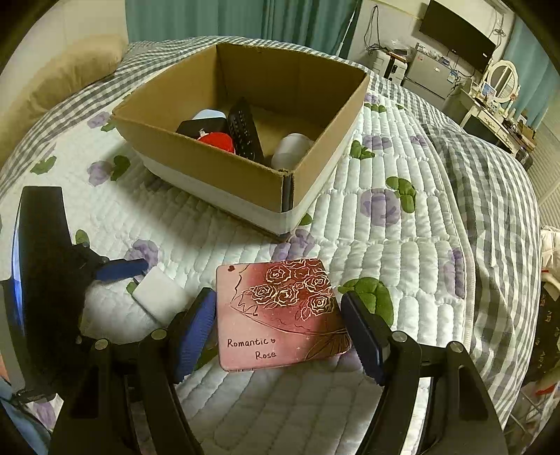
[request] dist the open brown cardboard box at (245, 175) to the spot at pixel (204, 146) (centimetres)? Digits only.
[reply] 3.3
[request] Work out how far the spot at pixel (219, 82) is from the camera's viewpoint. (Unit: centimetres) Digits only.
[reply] 26.1
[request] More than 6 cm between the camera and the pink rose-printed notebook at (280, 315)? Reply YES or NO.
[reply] YES
